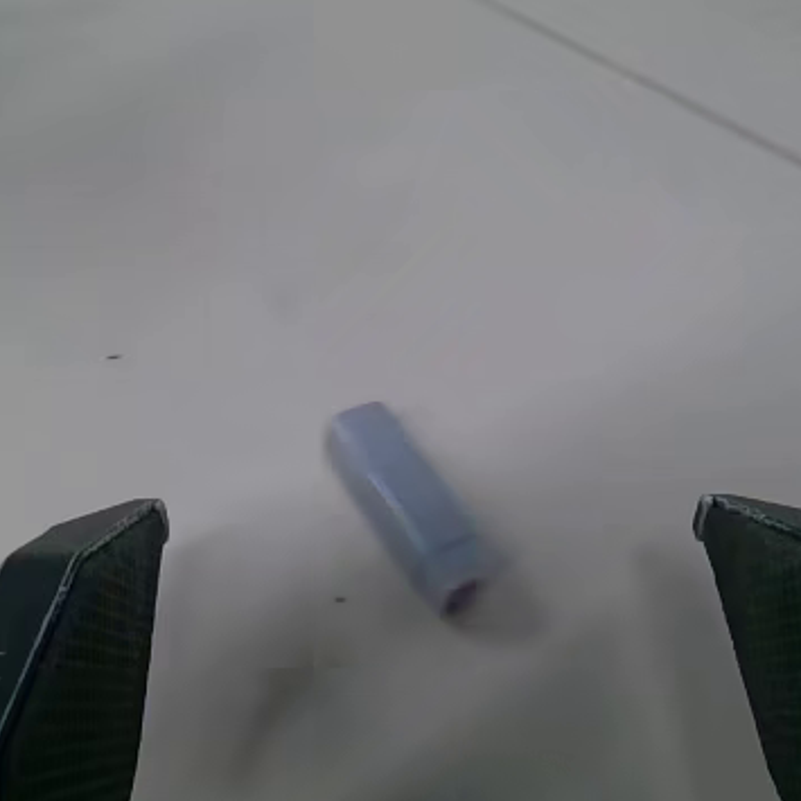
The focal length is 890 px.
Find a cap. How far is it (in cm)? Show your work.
Location: (409, 513)
Opposite edges: (373, 532), (443, 478)
Size in the image = sqrt((443 - 373)^2 + (532 - 478)^2) = 88 px
Physical size ≈ 1.2 cm
Distance = focal length * physical size / size in the image = 890 * 1.2 / 88 = 12.1 cm
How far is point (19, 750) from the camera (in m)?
0.061
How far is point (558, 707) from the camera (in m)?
0.110
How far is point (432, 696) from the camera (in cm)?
11.1
